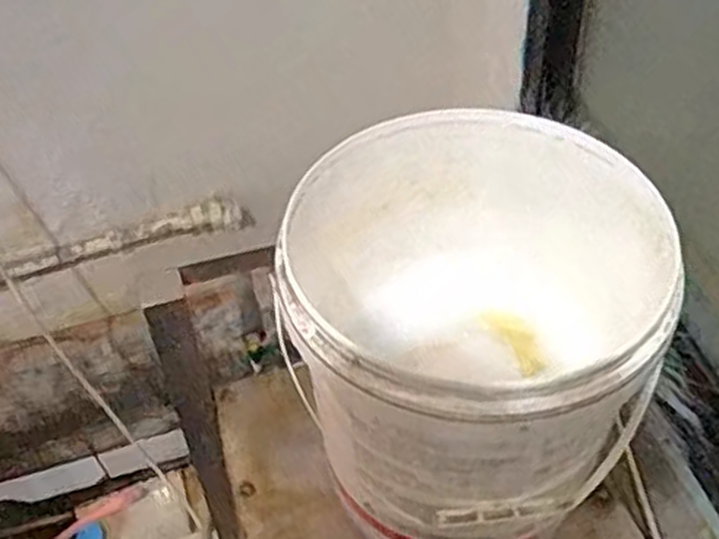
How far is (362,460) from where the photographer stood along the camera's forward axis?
2.242 feet

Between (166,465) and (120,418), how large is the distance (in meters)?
0.213

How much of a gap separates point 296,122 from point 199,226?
0.244 metres

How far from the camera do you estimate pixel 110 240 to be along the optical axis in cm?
120.8

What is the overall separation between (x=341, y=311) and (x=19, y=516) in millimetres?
1079

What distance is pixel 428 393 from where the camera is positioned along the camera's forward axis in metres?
0.545

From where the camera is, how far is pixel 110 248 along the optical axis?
3.994ft

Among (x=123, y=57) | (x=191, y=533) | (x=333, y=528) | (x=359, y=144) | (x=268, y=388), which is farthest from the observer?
(x=191, y=533)

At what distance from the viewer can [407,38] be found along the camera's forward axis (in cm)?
125.1

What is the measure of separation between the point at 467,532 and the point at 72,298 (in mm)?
819

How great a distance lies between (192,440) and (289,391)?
72.7cm

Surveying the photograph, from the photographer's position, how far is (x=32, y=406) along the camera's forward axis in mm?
1351

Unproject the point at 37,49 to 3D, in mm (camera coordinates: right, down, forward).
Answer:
(-413, -282, 1031)

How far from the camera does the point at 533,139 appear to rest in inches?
28.27

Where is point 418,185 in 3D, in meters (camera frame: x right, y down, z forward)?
(0.055, -0.080, 0.774)

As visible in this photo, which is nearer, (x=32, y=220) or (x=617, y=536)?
(x=617, y=536)

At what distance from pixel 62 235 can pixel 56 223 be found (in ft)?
0.063

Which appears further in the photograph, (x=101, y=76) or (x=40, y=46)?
(x=101, y=76)

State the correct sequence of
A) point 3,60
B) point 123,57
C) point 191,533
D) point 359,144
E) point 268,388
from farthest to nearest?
point 191,533 → point 123,57 → point 3,60 → point 268,388 → point 359,144

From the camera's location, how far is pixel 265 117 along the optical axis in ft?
4.171

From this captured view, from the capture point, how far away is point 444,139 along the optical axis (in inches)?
29.31

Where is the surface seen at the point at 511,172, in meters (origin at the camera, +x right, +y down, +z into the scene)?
(0.139, -0.089, 0.749)
